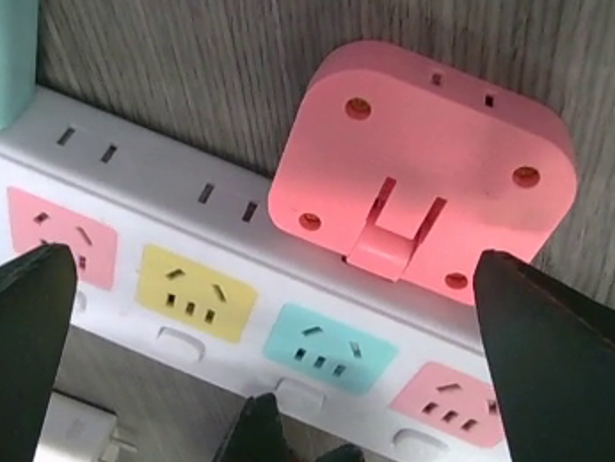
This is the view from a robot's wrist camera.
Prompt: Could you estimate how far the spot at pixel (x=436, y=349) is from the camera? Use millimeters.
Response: 189 mm

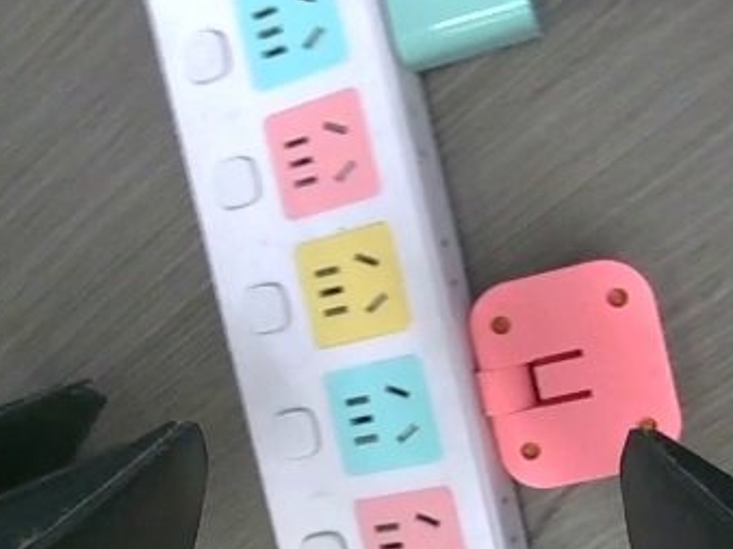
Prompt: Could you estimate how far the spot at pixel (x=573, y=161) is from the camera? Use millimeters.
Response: 270 mm

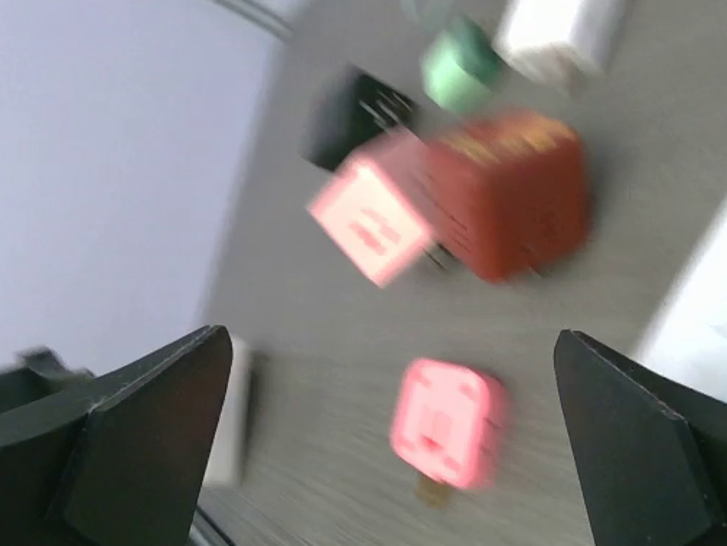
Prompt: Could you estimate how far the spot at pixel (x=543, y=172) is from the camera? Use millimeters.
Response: 233 mm

